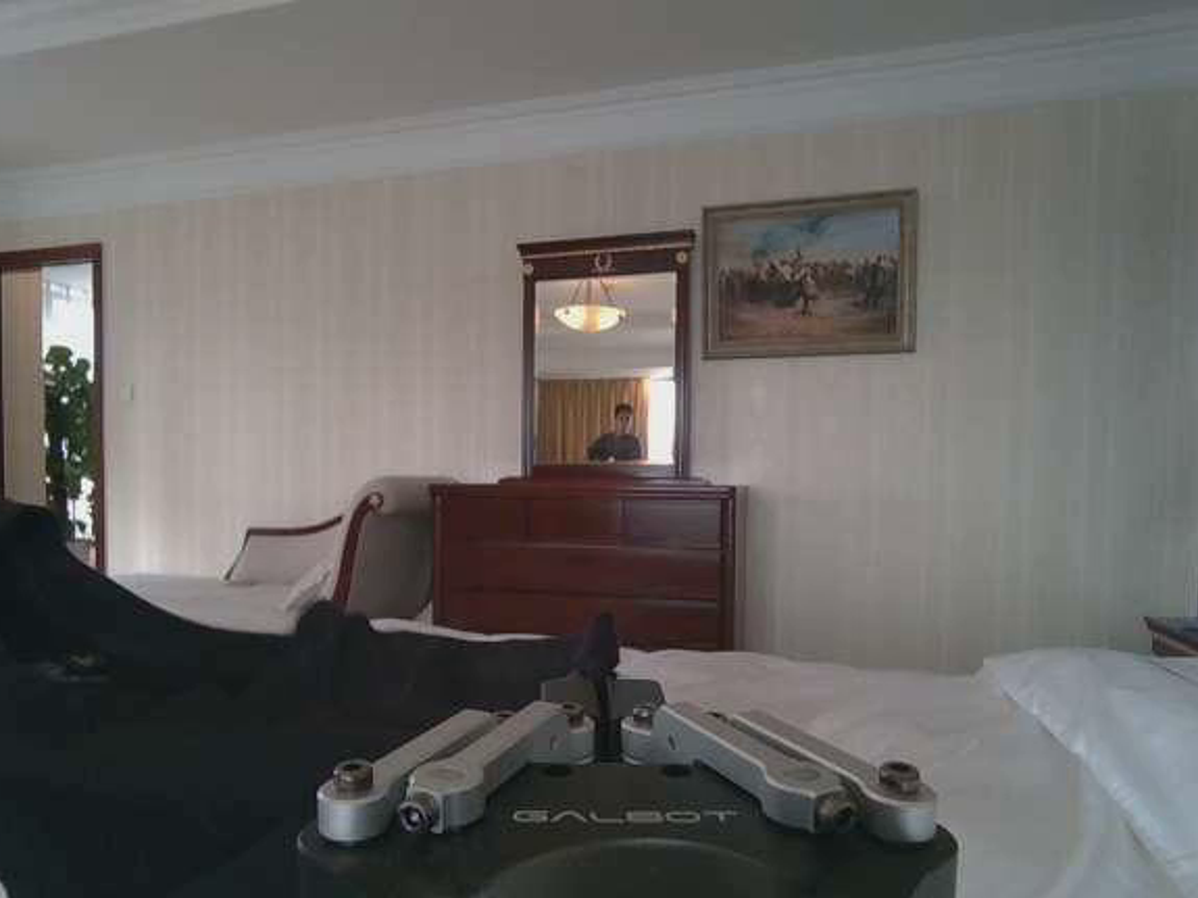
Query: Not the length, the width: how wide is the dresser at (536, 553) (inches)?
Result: 20.8 inches
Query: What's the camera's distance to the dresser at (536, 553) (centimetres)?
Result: 304.3 centimetres
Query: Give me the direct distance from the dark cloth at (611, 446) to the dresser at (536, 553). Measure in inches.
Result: 25.2 inches
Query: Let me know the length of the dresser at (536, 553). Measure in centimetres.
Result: 114.9 centimetres
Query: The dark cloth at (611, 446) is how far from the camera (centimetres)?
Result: 341.4 centimetres
